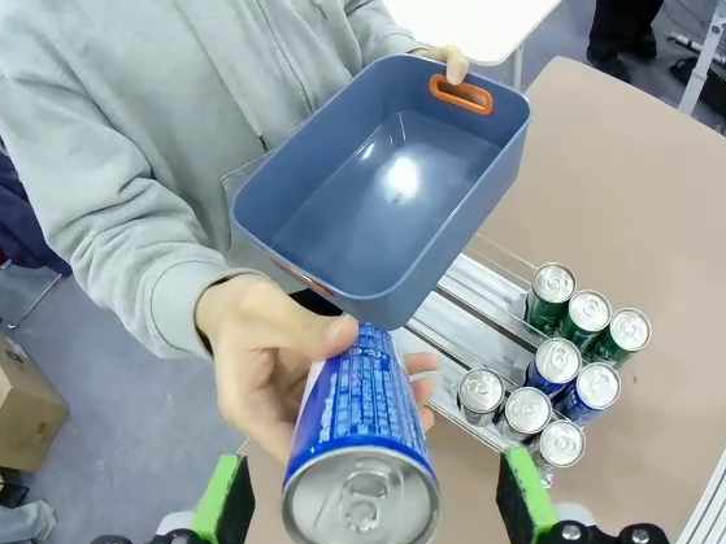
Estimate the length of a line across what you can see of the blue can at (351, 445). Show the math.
Physical span ~ 4.0 cm
Edge pixels: (292, 445), (425, 445)
Span in pixels = 425 - 292 = 133 px
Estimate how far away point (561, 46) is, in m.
2.059
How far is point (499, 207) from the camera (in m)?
0.725
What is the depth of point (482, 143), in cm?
50.3
